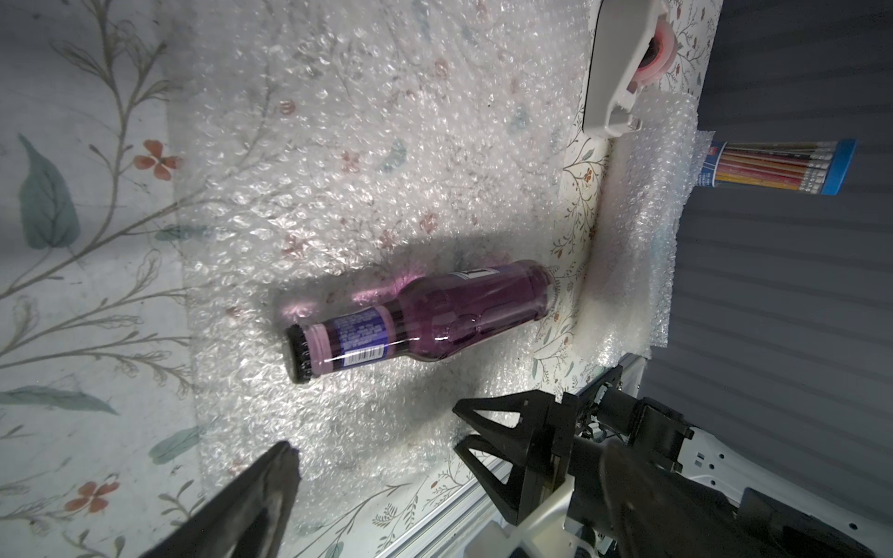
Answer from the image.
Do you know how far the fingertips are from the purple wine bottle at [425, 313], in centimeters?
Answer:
9.9 centimeters
